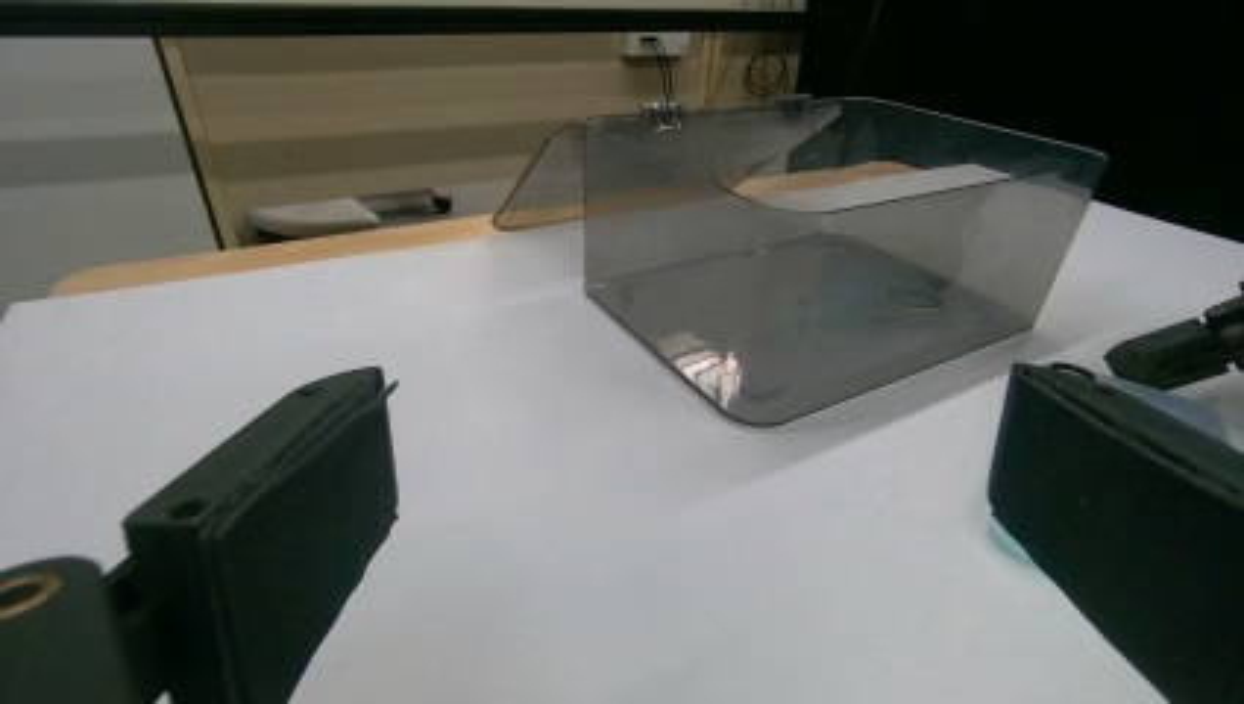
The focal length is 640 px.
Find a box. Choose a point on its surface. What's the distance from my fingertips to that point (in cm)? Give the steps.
Where the fingertips would meet: pixel (680, 388), depth: about 11.2 cm
Box: pixel (820, 294), depth: about 24.2 cm
Forward = object depth - fingertip depth = 24.2 - 11.2 = 13.0 cm
Right of the fingertips: about 6.6 cm
Down from the fingertips: about -2.8 cm
Distance = sqrt(forward^2 + right^2 + down^2) = sqrt(13.0^2 + 6.6^2 + (-2.8)^2) = 14.8 cm
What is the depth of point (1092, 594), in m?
0.076
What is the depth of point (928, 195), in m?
0.247
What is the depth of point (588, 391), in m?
0.290
